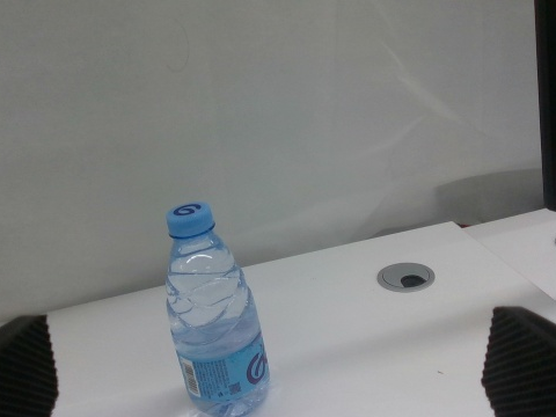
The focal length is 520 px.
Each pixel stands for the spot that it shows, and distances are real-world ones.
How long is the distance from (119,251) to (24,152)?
15.6cm

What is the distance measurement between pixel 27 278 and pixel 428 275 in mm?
453

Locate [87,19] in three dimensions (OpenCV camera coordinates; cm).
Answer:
(-19.0, -18.9, 51.5)

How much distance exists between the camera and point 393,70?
63.5 cm

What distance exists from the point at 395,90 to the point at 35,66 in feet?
1.33

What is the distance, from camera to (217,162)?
0.61m

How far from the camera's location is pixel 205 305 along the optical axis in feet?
1.21

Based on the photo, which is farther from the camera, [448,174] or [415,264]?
[448,174]

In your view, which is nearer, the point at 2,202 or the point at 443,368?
the point at 443,368

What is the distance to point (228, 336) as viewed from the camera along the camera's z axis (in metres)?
0.38

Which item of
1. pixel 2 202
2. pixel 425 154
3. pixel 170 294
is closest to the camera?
pixel 170 294

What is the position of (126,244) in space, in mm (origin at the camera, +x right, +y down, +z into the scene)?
(-181, 44, 617)

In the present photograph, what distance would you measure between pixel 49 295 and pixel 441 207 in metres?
0.52

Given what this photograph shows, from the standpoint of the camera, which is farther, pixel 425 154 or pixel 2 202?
pixel 425 154

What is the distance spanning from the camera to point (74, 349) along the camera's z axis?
0.53 metres

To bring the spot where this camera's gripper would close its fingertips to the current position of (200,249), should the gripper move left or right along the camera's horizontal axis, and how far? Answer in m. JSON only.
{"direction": "left", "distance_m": 0.054}

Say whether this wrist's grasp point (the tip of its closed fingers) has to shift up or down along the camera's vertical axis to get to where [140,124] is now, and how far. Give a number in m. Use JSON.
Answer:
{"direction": "up", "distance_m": 0.125}

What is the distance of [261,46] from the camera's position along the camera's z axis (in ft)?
1.88

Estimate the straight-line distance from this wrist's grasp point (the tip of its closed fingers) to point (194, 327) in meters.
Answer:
0.27

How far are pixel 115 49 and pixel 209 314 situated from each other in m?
0.31

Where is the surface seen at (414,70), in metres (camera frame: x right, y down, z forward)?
(0.163, -0.166, 0.643)

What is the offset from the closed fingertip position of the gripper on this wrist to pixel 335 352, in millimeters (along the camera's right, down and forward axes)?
(50, 94, 345)

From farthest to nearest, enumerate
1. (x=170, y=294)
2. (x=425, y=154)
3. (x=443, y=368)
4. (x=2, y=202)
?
(x=425, y=154) > (x=2, y=202) > (x=443, y=368) > (x=170, y=294)

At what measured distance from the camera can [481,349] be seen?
441 millimetres

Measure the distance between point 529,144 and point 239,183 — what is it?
0.40 m

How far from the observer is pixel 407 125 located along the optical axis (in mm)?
667

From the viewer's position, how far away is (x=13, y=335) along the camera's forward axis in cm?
10.0
